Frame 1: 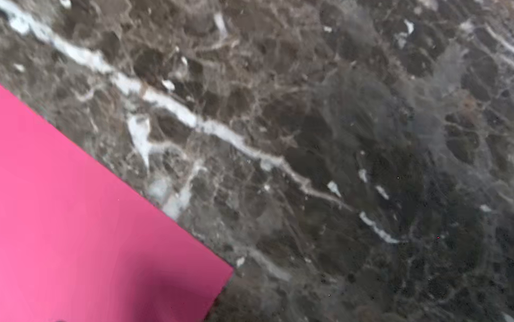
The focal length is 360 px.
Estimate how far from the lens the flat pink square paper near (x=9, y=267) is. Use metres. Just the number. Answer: 0.119
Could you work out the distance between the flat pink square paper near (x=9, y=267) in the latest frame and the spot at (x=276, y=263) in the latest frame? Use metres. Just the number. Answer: 0.101
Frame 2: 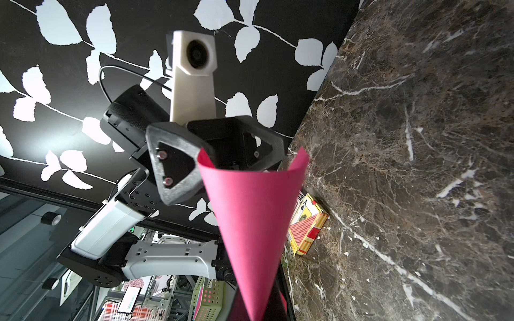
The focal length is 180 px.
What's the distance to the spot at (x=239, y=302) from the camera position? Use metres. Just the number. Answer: 0.065
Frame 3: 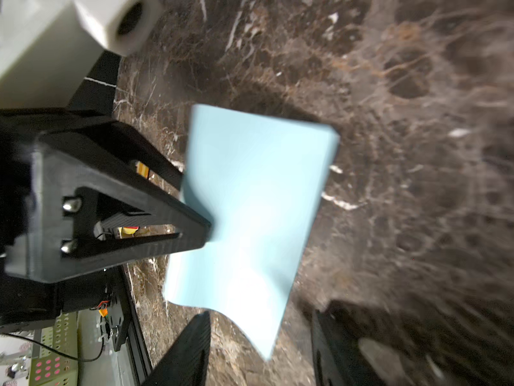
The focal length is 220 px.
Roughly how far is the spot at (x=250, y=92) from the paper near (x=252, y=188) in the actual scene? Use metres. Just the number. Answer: 0.065
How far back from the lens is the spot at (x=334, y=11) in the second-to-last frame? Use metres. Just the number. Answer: 0.516
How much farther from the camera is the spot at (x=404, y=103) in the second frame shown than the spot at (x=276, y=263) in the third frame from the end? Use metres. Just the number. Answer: 0.132
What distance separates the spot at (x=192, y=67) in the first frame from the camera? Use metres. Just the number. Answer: 0.144
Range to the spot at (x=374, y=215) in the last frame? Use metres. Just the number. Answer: 0.087
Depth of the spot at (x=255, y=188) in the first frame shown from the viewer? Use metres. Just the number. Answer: 0.145
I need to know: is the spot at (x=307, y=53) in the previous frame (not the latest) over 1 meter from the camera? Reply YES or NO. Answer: NO.
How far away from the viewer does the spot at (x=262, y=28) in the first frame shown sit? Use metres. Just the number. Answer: 0.153
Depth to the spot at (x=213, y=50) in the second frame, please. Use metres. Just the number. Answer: 0.154
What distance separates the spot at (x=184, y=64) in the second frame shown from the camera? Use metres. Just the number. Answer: 0.145
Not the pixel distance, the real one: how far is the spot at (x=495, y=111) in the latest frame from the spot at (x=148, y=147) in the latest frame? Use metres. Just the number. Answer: 0.155
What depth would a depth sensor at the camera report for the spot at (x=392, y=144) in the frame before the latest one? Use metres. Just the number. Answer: 0.275
